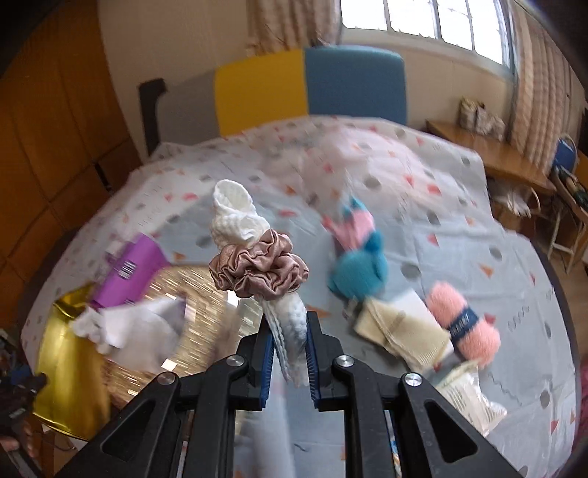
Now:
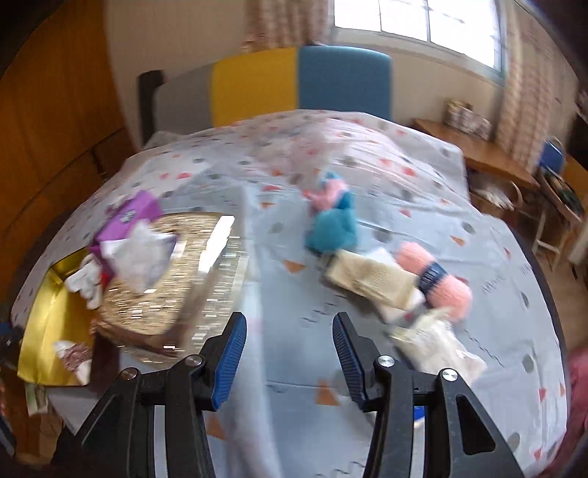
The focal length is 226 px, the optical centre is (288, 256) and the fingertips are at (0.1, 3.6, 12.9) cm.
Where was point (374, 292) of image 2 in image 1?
[408, 354]
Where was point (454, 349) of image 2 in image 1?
[479, 403]
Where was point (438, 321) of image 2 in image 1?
[466, 374]
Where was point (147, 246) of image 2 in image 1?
[152, 321]
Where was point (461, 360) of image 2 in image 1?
[484, 413]
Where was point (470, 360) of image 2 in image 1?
[493, 411]
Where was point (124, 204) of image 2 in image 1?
[124, 249]
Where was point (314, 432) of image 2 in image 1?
out of view
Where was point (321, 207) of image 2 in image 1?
[345, 246]
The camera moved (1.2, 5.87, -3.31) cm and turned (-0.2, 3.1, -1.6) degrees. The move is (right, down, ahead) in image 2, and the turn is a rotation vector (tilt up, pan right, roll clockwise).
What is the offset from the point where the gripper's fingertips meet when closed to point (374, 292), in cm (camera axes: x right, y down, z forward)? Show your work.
Match in image 1: (408, 354)
Lens distortion: too large to triangulate
Estimated depth ≈ 22.5 cm
Right of the camera ≈ 9.1 cm
Down from the camera ≈ 3.8 cm
From the fingertips = (right, down, depth) - fingertips = (9.1, 3.8, 22.5) - (0.1, 3.6, 12.9) = (9.0, 0.2, 9.6) cm
Between the fingers? no
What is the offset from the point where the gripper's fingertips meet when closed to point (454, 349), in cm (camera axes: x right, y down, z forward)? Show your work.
Match in image 1: (479, 403)
Lens distortion: too large to triangulate
Estimated depth ≈ 17.0 cm
Right of the camera ≈ 16.9 cm
Down from the camera ≈ 9.4 cm
From the fingertips = (right, down, depth) - fingertips = (16.9, 9.4, 17.0) - (0.1, 3.6, 12.9) = (16.8, 5.8, 4.1) cm
Between the fingers? no
